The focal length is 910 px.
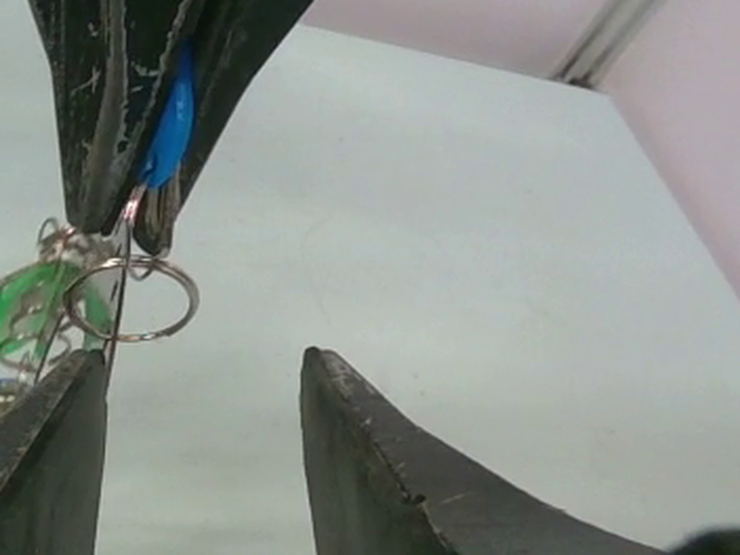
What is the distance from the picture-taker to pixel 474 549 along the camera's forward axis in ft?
0.23

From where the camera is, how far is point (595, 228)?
0.77 metres

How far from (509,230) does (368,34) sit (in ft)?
0.94

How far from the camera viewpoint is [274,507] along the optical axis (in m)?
0.45

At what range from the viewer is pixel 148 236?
142mm

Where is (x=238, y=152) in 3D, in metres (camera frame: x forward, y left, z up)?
(0.613, 0.091, 0.085)

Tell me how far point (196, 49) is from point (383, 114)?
2.014 ft

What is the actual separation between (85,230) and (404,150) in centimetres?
57.6

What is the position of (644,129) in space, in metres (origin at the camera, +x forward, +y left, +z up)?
(0.912, -0.253, 0.141)

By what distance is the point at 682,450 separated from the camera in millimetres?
631

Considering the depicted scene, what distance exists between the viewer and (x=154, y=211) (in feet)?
0.46

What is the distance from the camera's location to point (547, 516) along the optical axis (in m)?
0.09

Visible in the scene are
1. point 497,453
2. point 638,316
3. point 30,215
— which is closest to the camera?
point 30,215

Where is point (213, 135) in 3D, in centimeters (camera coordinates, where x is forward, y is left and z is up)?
(13.8, 2.4, 2.2)

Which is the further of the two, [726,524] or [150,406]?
[726,524]

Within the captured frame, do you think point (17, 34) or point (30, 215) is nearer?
point (30, 215)

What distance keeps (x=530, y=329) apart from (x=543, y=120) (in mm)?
271

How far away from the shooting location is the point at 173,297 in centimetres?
50.3

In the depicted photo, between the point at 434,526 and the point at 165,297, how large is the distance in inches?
17.30

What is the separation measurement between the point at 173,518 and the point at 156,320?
0.12m

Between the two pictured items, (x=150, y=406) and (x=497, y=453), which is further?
(x=497, y=453)

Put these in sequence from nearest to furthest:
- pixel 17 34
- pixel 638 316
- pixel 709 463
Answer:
pixel 17 34, pixel 709 463, pixel 638 316

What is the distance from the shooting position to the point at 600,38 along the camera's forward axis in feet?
3.10
